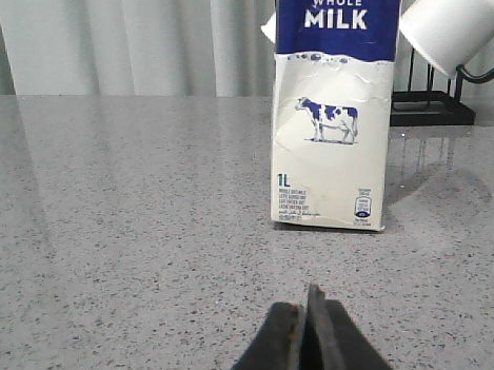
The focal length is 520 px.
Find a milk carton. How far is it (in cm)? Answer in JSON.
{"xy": [336, 33], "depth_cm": 29.8}
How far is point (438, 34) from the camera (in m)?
0.535
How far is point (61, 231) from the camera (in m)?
0.354
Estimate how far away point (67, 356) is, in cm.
23.7
